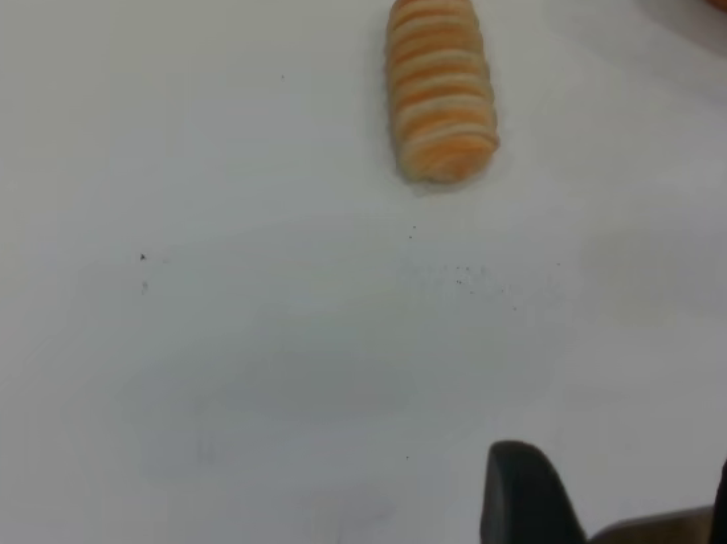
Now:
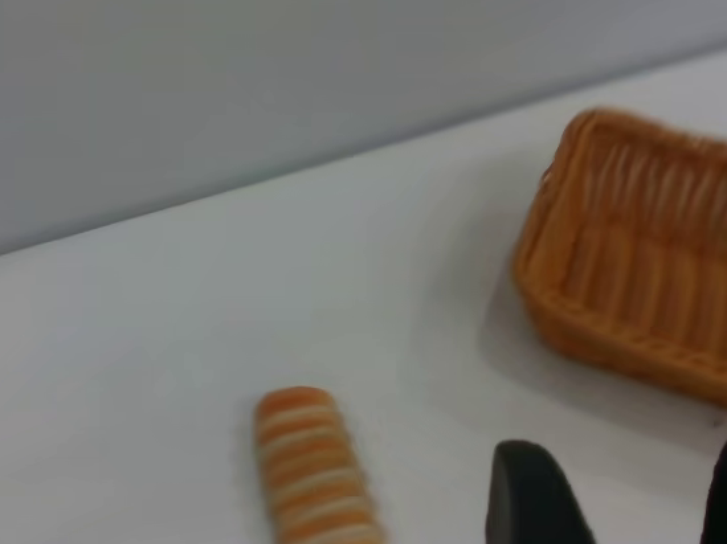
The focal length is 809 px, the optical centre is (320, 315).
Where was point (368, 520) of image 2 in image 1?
[483, 97]
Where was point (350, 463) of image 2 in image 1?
[477, 51]
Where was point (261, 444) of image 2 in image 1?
[392, 31]
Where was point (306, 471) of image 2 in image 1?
[431, 49]
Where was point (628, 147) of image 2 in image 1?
out of view
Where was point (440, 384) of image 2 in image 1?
[580, 19]
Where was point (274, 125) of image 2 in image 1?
out of view
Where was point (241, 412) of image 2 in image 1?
[378, 19]
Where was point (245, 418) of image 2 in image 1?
[381, 24]
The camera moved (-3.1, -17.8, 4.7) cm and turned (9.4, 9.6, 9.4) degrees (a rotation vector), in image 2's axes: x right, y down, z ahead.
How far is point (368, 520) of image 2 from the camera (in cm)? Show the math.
Same point in image 1: (483, 97)
Lens distortion: small
Corrected for the turn = (483, 97) rotated by (-9.4, -9.6, -9.4) degrees = (318, 225)
Shift in y = 225 − 520 = -295 px
Pixels from centre = 225 − 315 = -90 px
Depth = (focal length × move down − pixels from centre × move ahead) ÷ shift = (809 × (-17.8) − (-90) × 4.7) ÷ (-295) = (-14400.2 − (-423)) ÷ (-295) = -13977.2 ÷ (-295) = 47.4 cm
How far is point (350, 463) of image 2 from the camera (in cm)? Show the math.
Same point in image 1: (477, 51)
Lens distortion: small
Corrected for the turn = (477, 51) rotated by (-9.4, -9.6, -9.4) degrees = (304, 184)
Shift in y = 184 − 463 = -279 px
Pixels from centre = 184 − 315 = -131 px
Depth = (focal length × move down − pixels from centre × move ahead) ÷ shift = (809 × (-17.8) − (-131) × 4.7) ÷ (-279) = (-14400.2 − (-615.7)) ÷ (-279) = -13784.5 ÷ (-279) = 49.4 cm
